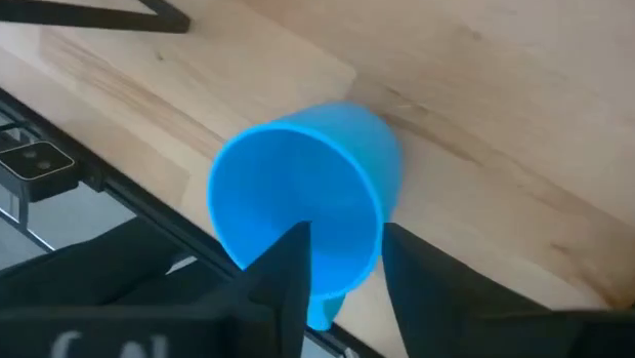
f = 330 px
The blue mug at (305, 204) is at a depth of 0.210 m.
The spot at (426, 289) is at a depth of 0.069 m.
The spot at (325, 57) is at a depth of 0.206 m.
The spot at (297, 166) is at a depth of 0.206 m.
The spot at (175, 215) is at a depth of 0.301 m.
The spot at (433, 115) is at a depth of 0.194 m.
